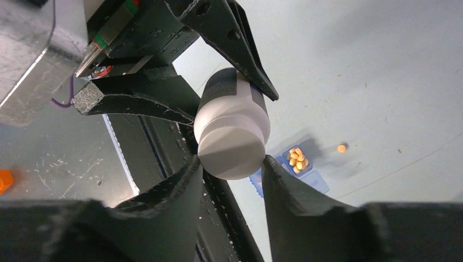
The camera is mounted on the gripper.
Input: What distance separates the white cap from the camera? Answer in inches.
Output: 5.1
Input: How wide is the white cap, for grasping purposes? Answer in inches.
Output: 1.5
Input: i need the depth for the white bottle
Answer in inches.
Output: 5.1
